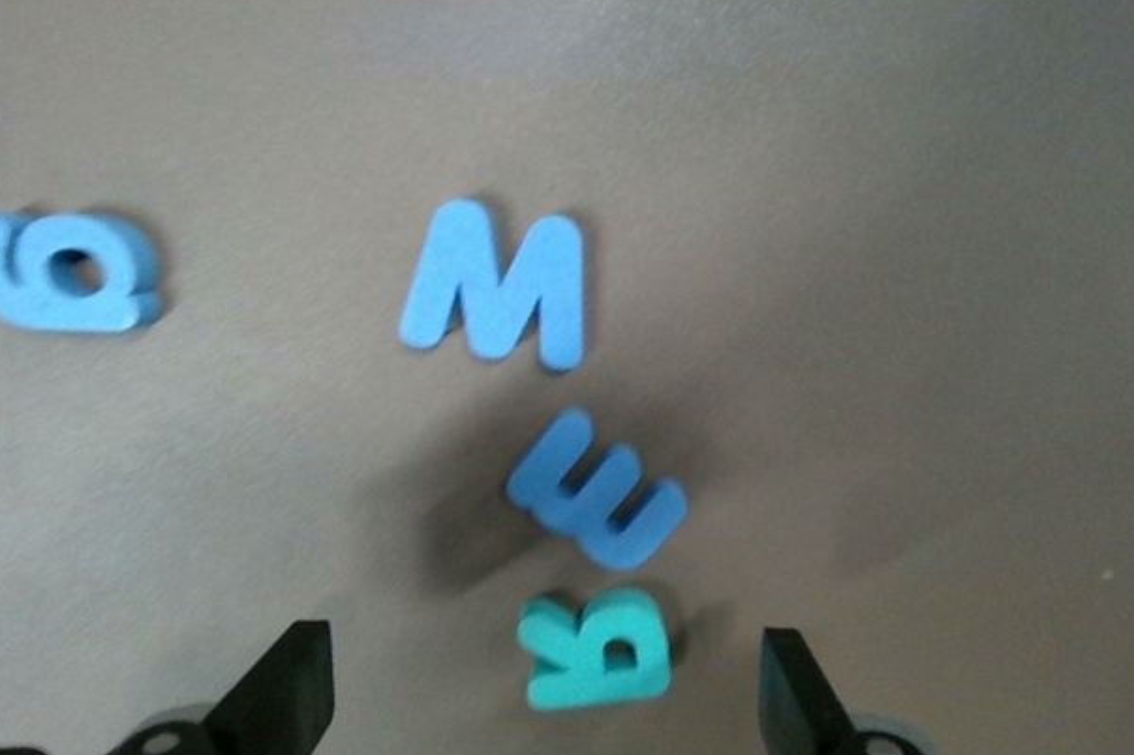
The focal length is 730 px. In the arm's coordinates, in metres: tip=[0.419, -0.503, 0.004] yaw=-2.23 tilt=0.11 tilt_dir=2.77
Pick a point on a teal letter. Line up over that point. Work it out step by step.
Teal letter: at (594, 650)
Going straight down, the gripper lands at: (548, 653)
Gap right in the picture ~ 0.010 m
Gap up in the picture ~ 0.000 m
Picture right, in the arm's axes = (cos(yaw), sin(yaw)) = (cos(-2.23), sin(-2.23)) = (-0.612, -0.790)
Picture up, in the arm's axes = (-sin(yaw), cos(yaw)) = (0.790, -0.612)
Move = gap right * picture right + gap up * picture up = 0.010 * (-0.612, -0.790) + 0.000 * (0.790, -0.612) = (-0.006, -0.008) m
Goal = tip + move = (0.419, -0.503) + (-0.006, -0.008) = (0.413, -0.511) m
Length of the move = sqrt((-0.006)**2 + (-0.008)**2) = 0.010 m
Lined up already (within 0.02 m)? 0.010 < 0.02, so yes
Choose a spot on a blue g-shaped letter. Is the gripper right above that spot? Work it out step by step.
Blue g-shaped letter: at (66, 273)
Going straight down, the gripper lands at: (548, 653)
Gap right in the picture ~ -0.097 m
Gap up in the picture ~ 0.089 m
Picture right, in the arm's axes = (cos(yaw), sin(yaw)) = (cos(-2.23), sin(-2.23)) = (-0.612, -0.790)
Picture up, in the arm's axes = (-sin(yaw), cos(yaw)) = (0.790, -0.612)
Move = gap right * picture right + gap up * picture up = -0.097 * (-0.612, -0.790) + 0.089 * (0.790, -0.612) = (0.130, 0.022) m
Goal = tip + move = (0.419, -0.503) + (0.130, 0.022) = (0.549, -0.481) m
Length of the move = sqrt(0.130**2 + 0.022**2) = 0.132 m
Lined up (within 0.02 m)? 0.132 >= 0.02, so no
